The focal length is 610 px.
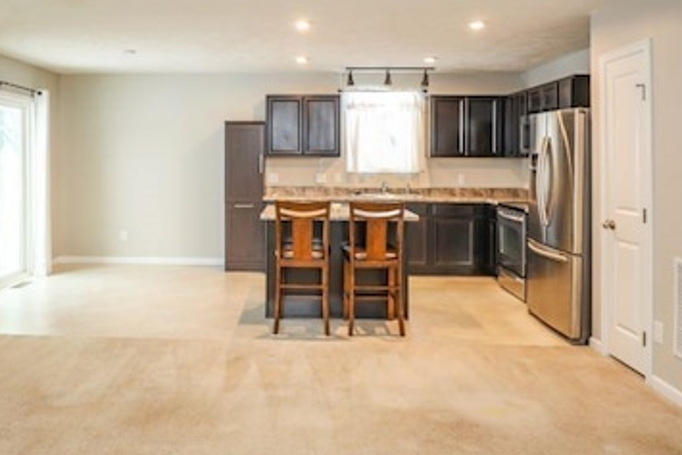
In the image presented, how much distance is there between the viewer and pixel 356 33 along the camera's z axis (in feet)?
17.0

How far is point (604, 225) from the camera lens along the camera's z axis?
180 inches

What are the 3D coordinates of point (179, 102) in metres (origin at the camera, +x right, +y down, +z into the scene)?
(-2.09, -1.62, 7.53)

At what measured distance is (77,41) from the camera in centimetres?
521

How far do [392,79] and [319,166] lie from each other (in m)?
1.40

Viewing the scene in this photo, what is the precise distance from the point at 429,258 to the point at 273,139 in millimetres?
2349

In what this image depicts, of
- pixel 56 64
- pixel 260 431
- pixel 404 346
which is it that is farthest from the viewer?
pixel 56 64

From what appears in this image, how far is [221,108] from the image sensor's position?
7589mm

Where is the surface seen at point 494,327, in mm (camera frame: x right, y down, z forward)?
(1236, 812, 5377)

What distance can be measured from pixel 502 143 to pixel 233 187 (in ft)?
10.9

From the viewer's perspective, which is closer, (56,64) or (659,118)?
(659,118)

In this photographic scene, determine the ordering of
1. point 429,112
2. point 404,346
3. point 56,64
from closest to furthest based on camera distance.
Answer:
point 404,346 < point 56,64 < point 429,112

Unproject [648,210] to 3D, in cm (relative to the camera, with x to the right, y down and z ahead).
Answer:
(185, -12, 407)

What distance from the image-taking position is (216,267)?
7606mm

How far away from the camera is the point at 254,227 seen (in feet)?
24.2

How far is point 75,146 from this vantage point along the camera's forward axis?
24.6 ft

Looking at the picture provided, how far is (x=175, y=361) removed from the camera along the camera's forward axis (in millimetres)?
4101

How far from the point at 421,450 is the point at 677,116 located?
2390mm

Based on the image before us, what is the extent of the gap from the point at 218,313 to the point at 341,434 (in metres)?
2.51

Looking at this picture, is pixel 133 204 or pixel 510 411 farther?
pixel 133 204

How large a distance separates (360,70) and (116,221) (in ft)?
12.0

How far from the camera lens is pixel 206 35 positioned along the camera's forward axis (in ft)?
16.8

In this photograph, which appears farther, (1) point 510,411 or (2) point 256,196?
(2) point 256,196
